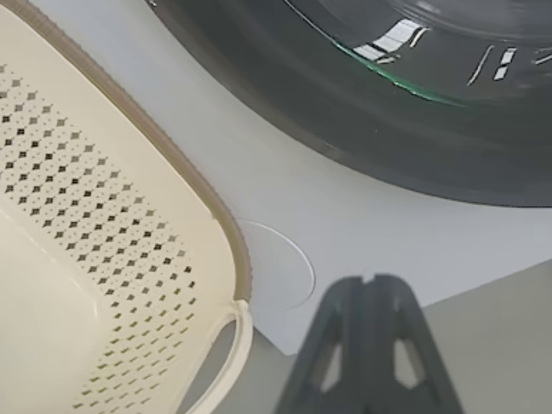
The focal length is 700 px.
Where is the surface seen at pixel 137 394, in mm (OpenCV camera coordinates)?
(-82, 115, 447)

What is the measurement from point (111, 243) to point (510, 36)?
1.035 feet

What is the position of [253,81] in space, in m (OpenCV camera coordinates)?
(-0.011, -0.070, 0.389)

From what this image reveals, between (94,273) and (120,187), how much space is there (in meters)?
0.080

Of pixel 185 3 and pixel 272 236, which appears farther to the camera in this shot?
pixel 272 236

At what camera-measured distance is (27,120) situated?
1.579 ft

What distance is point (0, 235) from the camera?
1.699 ft

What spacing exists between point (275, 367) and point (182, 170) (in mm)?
233

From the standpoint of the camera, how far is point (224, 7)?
1.211ft

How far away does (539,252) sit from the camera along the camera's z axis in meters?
0.468

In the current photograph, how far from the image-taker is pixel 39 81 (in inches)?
18.15

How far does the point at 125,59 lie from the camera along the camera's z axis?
0.467m

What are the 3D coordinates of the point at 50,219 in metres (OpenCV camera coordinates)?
(-0.158, 0.009, 0.524)

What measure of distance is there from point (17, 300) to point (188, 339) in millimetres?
130

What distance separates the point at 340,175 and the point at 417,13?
0.134 meters

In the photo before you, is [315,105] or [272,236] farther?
[272,236]

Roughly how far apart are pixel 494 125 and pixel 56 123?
285 millimetres

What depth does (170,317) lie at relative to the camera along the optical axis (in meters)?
0.495

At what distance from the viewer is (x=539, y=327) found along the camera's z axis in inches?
41.97

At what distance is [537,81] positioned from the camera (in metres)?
0.353
